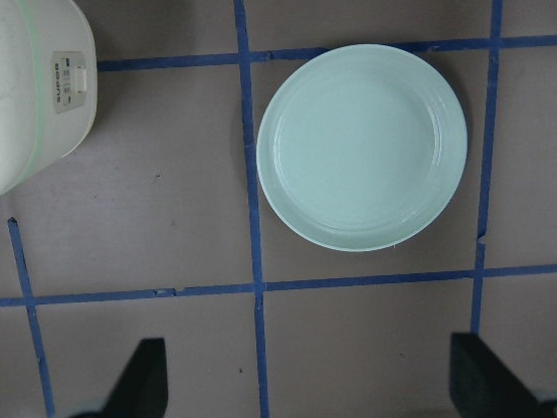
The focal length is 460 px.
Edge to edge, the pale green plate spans 201 mm.
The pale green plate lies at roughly 456 mm from the camera.
